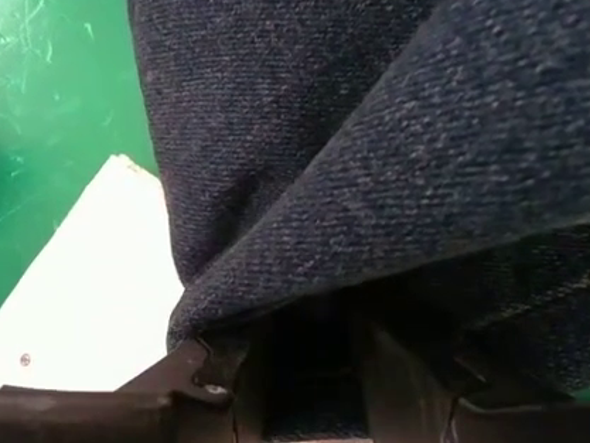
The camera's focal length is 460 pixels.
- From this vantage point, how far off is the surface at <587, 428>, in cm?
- 3.8 centimeters.
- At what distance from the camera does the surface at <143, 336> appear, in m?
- 0.140 meters.
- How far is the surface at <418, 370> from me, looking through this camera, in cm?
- 6.8 centimeters.
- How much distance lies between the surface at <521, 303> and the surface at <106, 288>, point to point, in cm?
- 11.8 centimeters.
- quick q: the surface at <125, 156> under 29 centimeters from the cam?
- Yes.
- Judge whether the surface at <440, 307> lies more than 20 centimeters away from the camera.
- No.
